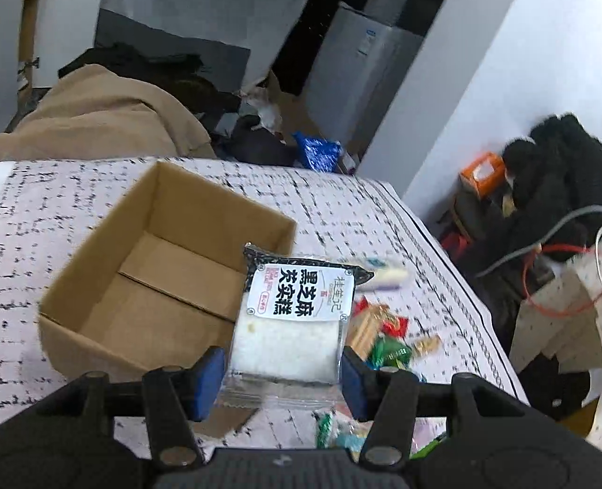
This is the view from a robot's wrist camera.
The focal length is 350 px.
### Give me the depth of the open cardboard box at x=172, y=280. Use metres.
approximately 0.341 metres

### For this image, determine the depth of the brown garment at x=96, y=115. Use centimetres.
approximately 60.2 centimetres

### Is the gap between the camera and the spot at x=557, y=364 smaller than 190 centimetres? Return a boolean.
true

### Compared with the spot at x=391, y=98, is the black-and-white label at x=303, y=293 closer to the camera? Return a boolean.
true

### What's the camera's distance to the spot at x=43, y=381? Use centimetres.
approximately 21.3 centimetres

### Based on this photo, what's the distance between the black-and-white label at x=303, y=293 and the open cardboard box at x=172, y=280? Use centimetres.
approximately 23.2 centimetres

